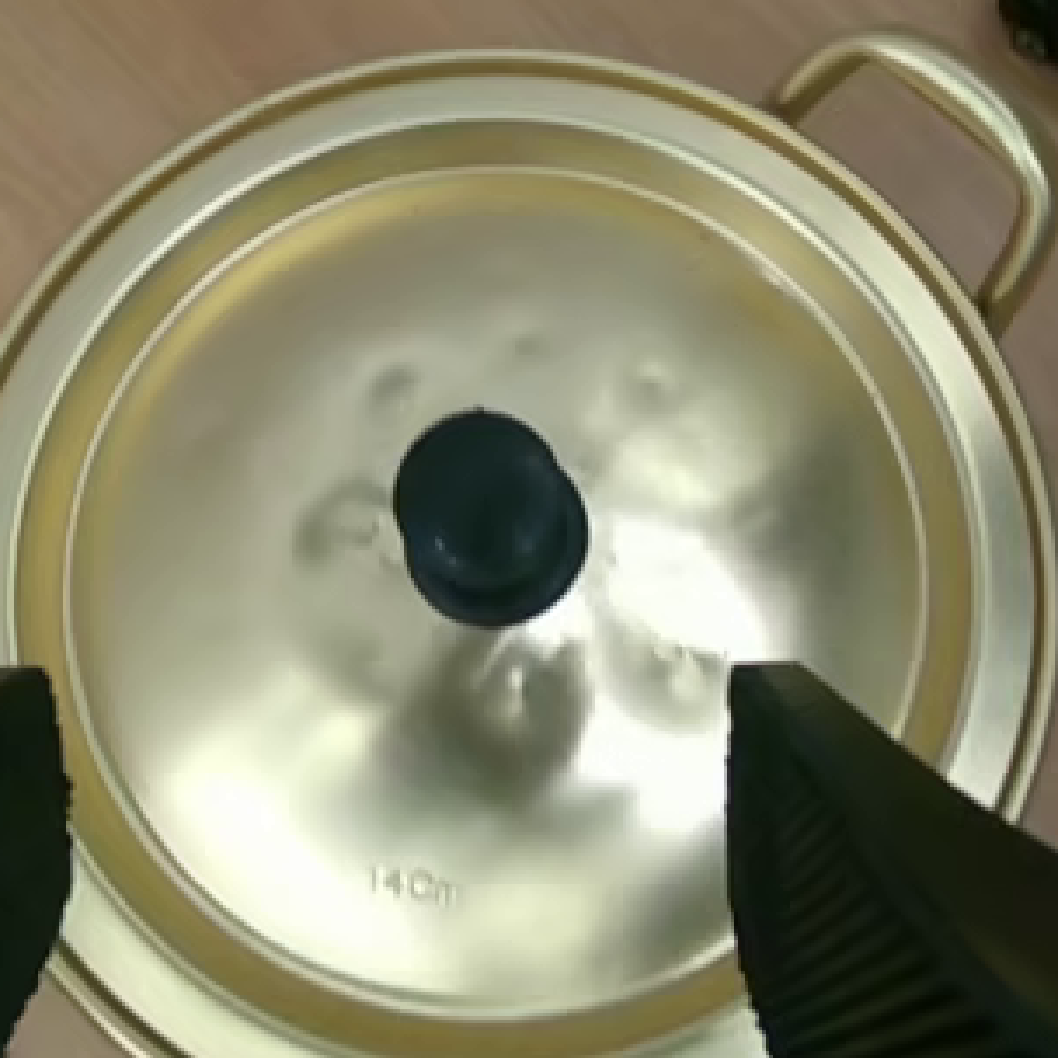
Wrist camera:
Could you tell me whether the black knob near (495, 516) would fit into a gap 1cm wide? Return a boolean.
false
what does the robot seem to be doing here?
it looks like the gripper is lined up over a lidded pot, maybe about to grab the lid by its knob.
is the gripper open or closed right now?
it's open
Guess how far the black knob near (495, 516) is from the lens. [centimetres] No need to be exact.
18
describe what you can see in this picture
a shiny gold-colored pot with its lid on sits on a light brown wood-look surface, seen from above. the lid has a dark round knob in the middle and a looped metal handle sticks out at the upper right. two black gripper fingers come in from the lower left and lower right, and there's a bit of something dark in the top right corner.
